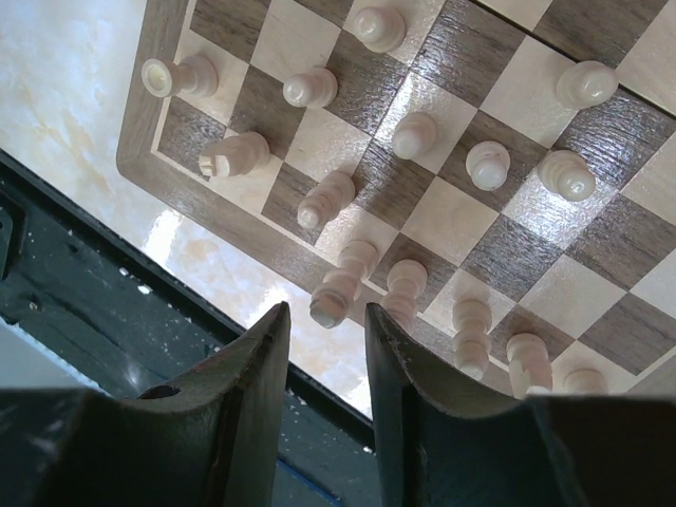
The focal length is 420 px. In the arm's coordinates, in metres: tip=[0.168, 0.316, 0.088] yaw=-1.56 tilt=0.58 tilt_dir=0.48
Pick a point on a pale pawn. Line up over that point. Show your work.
Pale pawn: pixel (165, 78)
Going straight down, the gripper lands at: (328, 311)
Gap right in the picture ≈ -0.070 m
Gap up in the picture ≈ 0.079 m
Picture right, in the arm's axes = (cos(yaw), sin(yaw)) = (cos(-1.56), sin(-1.56)) = (0.011, -1.000)
Picture up, in the arm's axes = (-sin(yaw), cos(yaw)) = (1.000, 0.011)
Move = gap right × picture right + gap up × picture up = -0.070 × (0.011, -1.000) + 0.079 × (1.000, 0.011) = (0.078, 0.071) m
New position = tip + move = (0.168, 0.316) + (0.078, 0.071) = (0.246, 0.387) m
Distance to move = √(0.078² + 0.071²) = 0.105 m
Lined up before moving (within 0.02 m)? 0.105 ≥ 0.02, so no
